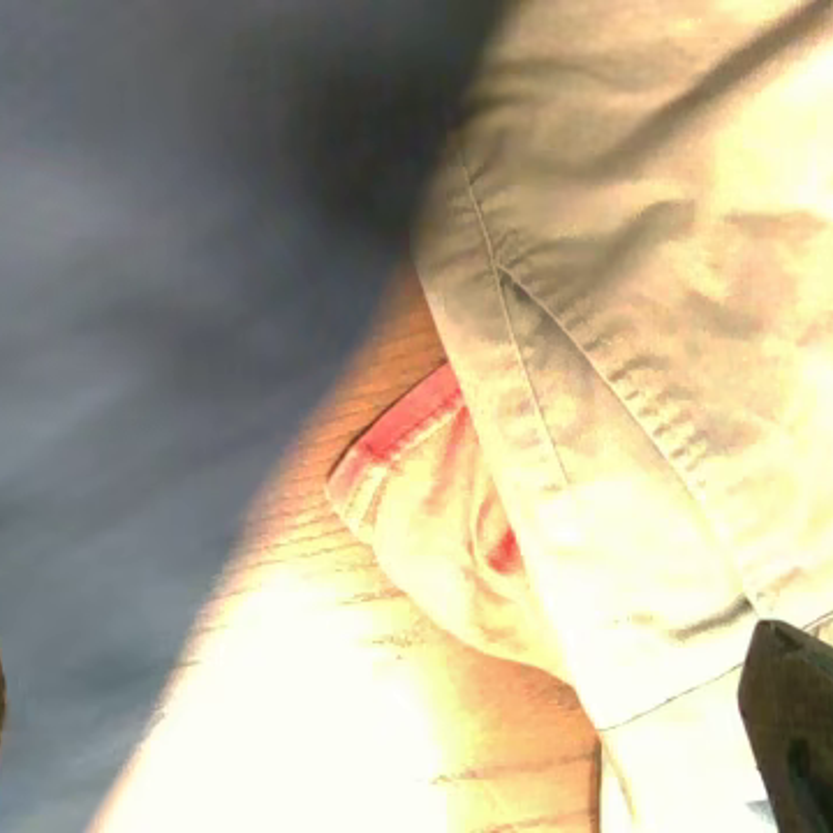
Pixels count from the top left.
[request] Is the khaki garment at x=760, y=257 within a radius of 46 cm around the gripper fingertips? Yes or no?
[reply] yes
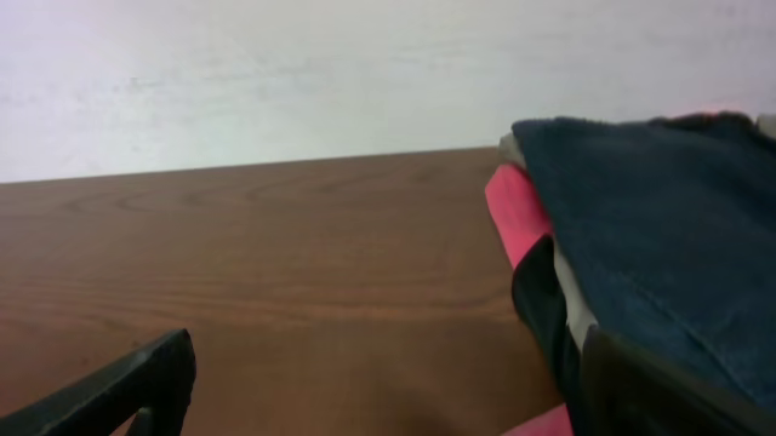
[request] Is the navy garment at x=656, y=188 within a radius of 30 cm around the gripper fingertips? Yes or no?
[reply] no
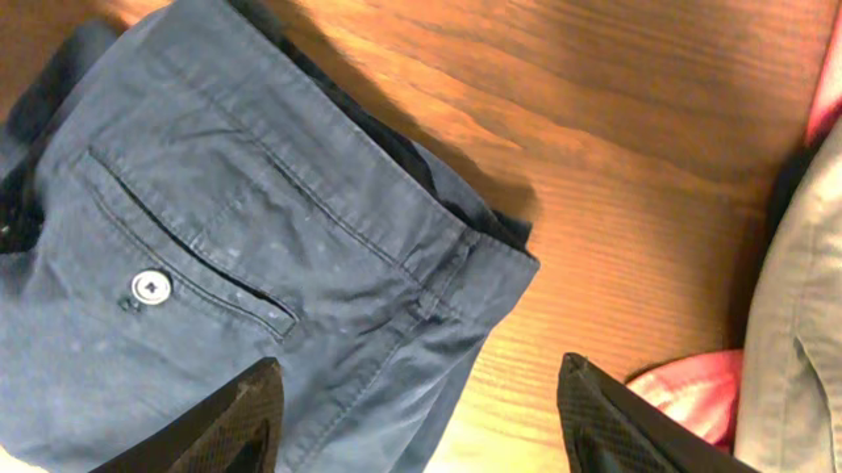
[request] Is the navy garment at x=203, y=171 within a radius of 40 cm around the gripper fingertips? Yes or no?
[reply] yes
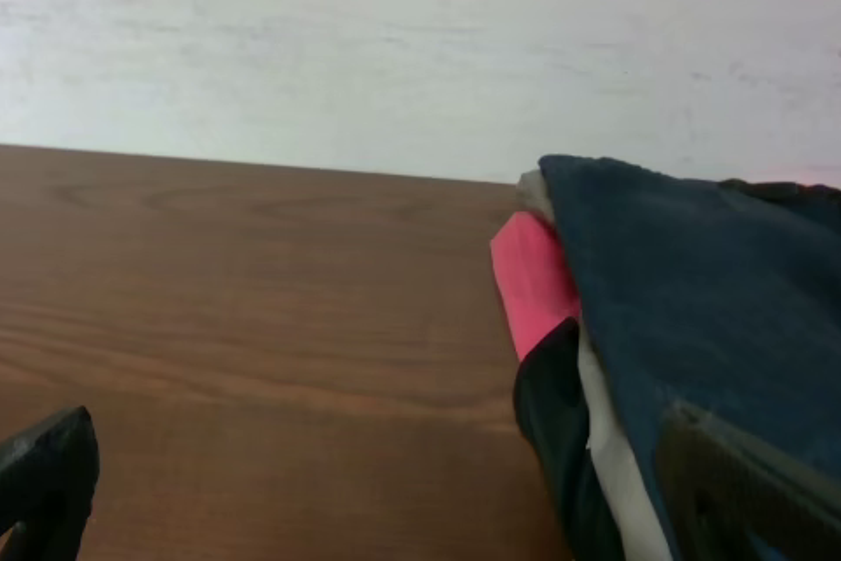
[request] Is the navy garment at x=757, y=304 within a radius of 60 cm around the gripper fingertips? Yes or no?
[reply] yes
